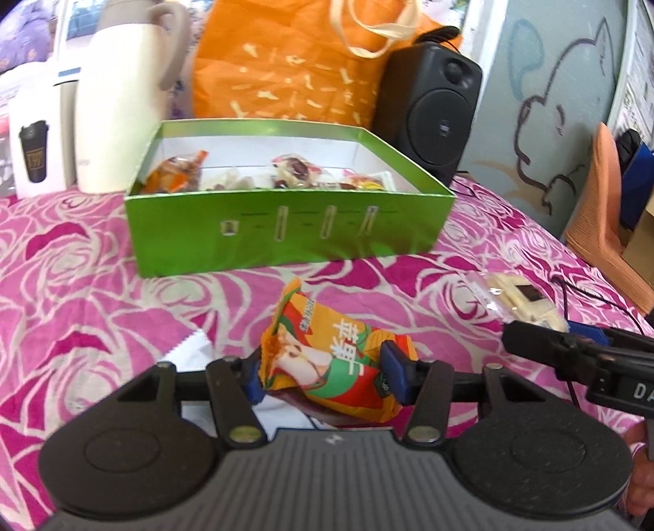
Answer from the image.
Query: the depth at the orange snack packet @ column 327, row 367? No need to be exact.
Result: 13 centimetres
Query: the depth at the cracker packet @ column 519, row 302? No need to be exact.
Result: 15 centimetres
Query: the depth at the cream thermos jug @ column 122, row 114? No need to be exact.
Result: 24 centimetres
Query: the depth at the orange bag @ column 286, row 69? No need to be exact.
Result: 34 centimetres
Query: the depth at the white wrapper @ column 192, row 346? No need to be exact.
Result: 14 centimetres
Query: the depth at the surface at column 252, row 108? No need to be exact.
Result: 34 centimetres
